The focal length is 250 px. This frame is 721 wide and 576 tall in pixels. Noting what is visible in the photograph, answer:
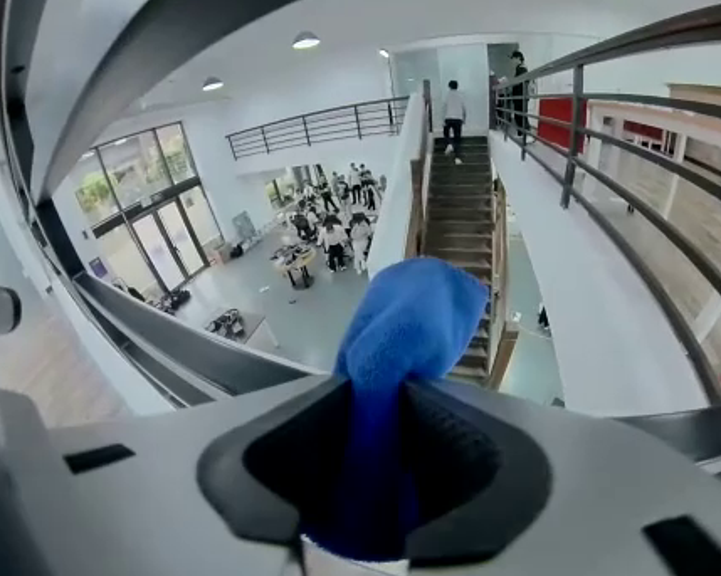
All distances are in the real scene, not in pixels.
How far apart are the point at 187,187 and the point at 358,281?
231.05 inches

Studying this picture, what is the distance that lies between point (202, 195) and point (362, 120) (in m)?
5.42

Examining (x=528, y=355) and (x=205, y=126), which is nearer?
(x=528, y=355)

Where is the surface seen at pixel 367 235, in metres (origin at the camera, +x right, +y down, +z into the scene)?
(0.161, -1.277, 6.109)

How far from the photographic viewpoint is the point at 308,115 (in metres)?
5.60

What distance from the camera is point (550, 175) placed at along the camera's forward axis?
161.2 centimetres

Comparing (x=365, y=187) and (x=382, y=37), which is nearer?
(x=382, y=37)

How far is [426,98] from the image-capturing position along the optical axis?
14.426ft

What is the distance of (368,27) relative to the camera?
146.30 inches

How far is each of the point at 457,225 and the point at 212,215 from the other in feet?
24.24

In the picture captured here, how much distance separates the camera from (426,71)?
5.20m

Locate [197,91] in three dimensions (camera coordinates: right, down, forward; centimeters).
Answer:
(-445.9, -501.2, 487.6)

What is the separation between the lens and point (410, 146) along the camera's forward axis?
3.60 meters

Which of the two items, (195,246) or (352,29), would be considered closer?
(352,29)

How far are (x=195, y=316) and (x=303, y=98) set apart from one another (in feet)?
20.34

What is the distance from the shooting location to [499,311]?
3.23m

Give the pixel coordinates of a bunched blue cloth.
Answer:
(405, 316)

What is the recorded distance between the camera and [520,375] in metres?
3.38
